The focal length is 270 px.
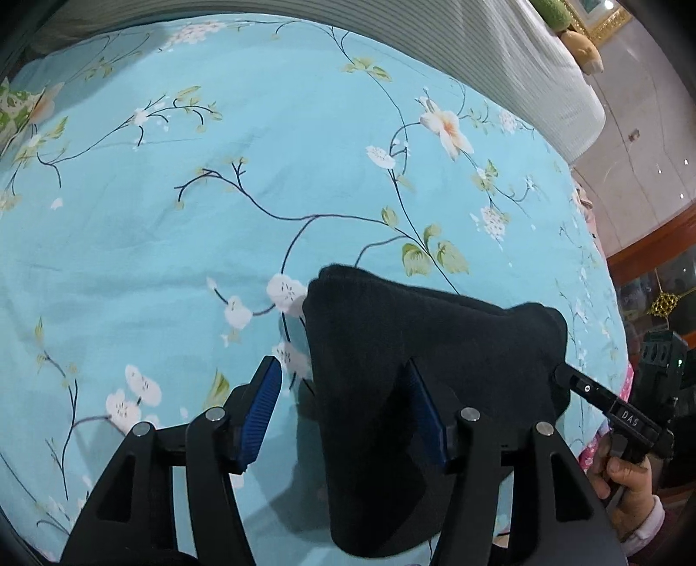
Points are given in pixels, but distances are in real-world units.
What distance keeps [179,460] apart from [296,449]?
0.100m

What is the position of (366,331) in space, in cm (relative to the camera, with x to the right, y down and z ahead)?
(1.2, 1.9, 13.0)

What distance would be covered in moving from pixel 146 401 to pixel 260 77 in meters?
0.312

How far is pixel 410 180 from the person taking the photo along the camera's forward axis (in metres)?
0.253

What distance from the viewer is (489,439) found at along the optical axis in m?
0.060

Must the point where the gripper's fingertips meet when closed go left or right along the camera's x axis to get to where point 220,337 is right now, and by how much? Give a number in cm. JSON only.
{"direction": "left", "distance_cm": 7.4}

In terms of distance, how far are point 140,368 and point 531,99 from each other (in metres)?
0.796

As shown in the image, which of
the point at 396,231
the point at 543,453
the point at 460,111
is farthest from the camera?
the point at 460,111

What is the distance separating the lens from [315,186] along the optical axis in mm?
206

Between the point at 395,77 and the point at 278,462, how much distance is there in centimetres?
45.9

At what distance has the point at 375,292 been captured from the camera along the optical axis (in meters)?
0.140

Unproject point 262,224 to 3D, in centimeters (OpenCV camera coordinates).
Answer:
(-5.7, -4.8, 18.0)

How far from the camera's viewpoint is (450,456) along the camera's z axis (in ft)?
0.203

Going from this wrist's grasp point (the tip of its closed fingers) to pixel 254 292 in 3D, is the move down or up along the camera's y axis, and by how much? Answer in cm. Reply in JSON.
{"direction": "up", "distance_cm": 3.5}

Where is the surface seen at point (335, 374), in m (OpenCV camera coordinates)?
(-0.004, 0.039, 0.124)

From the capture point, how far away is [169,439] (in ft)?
0.210

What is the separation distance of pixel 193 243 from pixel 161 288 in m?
0.037

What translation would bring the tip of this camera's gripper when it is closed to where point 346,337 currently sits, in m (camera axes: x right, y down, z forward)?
(0.002, -0.013, -0.002)

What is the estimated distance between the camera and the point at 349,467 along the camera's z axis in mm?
105

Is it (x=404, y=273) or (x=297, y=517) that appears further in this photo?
(x=404, y=273)

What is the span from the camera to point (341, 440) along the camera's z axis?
111mm

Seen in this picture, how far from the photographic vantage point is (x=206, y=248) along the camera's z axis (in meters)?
0.159

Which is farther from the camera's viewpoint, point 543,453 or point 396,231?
point 396,231

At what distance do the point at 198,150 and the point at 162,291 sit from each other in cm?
11.8

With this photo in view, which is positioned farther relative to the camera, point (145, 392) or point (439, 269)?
point (439, 269)

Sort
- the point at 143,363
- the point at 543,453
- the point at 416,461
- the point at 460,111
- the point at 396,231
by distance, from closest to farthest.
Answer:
1. the point at 543,453
2. the point at 416,461
3. the point at 143,363
4. the point at 396,231
5. the point at 460,111

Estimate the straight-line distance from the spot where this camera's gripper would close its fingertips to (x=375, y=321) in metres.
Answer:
0.027
